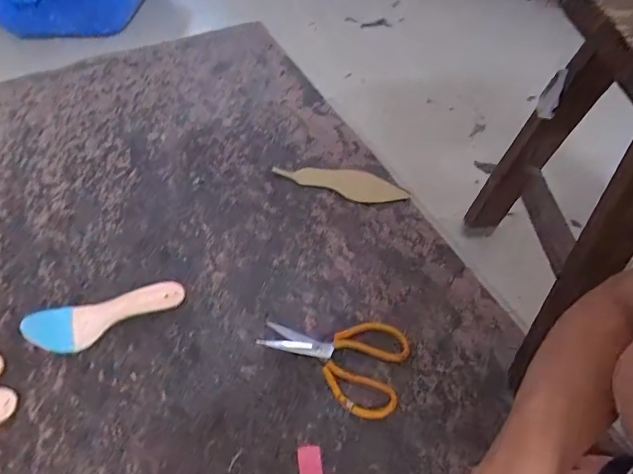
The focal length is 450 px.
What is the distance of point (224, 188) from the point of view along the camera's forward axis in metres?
0.872

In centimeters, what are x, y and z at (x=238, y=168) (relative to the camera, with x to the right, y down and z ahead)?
(-15.9, -14.0, 92.2)

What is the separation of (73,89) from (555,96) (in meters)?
1.096

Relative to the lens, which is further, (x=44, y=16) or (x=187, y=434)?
(x=44, y=16)

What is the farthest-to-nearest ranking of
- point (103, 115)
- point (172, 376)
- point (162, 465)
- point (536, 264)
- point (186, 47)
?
point (186, 47), point (103, 115), point (536, 264), point (172, 376), point (162, 465)

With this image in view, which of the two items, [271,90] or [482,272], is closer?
[482,272]

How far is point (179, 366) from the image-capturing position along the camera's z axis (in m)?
0.653

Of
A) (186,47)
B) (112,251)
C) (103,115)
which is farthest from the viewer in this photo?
(186,47)

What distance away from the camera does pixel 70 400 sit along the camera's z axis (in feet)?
2.050

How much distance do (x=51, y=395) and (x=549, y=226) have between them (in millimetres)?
702

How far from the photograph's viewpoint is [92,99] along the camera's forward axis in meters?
1.121

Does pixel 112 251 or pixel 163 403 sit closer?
pixel 163 403

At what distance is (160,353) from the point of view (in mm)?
668

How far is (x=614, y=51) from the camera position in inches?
18.64

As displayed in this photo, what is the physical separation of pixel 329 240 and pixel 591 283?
40.7cm

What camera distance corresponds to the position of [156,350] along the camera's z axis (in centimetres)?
67.1

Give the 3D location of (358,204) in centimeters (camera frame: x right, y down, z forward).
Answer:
(7.8, -6.0, 84.6)

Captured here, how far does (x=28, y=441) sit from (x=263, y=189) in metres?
0.541

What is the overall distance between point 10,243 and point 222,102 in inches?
21.32

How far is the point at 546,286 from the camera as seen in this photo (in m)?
0.689

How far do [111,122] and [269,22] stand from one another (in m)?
1.737

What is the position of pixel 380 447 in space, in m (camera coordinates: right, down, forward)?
(0.081, 0.267, 0.572)

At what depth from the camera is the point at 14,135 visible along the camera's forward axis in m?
1.036
